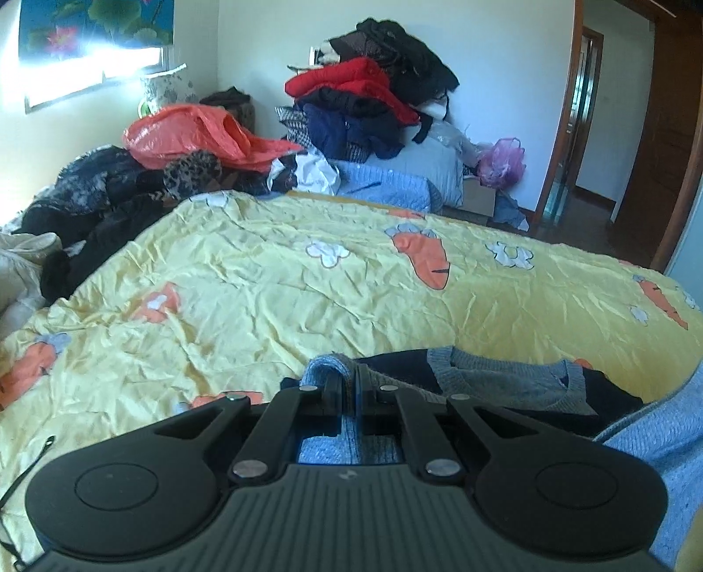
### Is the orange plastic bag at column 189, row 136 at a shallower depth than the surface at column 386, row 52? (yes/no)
yes

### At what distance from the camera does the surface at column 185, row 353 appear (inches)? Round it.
13 inches

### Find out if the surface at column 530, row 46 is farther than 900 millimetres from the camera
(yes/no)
yes

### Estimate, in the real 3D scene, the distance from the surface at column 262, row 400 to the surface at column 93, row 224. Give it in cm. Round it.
64 centimetres

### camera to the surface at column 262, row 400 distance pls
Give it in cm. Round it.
30 centimetres

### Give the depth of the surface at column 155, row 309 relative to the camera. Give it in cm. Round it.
39 centimetres

